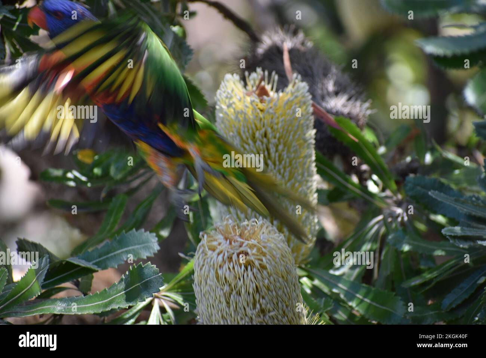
[request] How far from the camera would you say the yellow banksia flower spike at <274, 142> is? [millimetres] Number only.
[reply] 542
[request] Between the dark spent banksia cone and the serrated green leaf at <106, 256>, what's closest to the camera?
[reply] serrated green leaf
[request] So how long's the yellow banksia flower spike at <274, 142>? [millimetres] Number only.
[reply] 130
